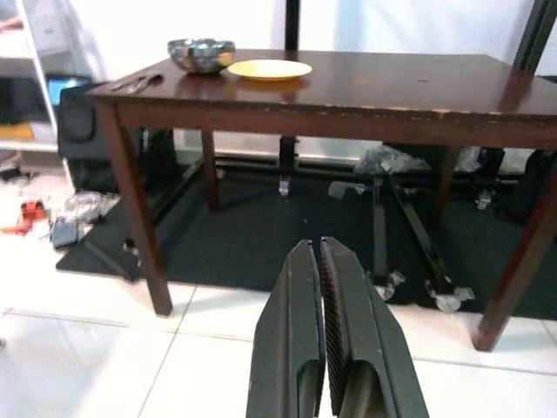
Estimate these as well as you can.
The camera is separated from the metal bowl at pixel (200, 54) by 79.4 cm.
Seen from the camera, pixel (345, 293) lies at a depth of 7.4 cm.
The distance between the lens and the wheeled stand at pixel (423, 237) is 117.8 cm.
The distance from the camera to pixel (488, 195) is 143.5 cm.
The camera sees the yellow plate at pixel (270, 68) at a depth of 85.3 cm.
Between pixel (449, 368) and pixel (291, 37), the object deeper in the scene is pixel (291, 37).
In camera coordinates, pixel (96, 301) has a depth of 110.0 cm.
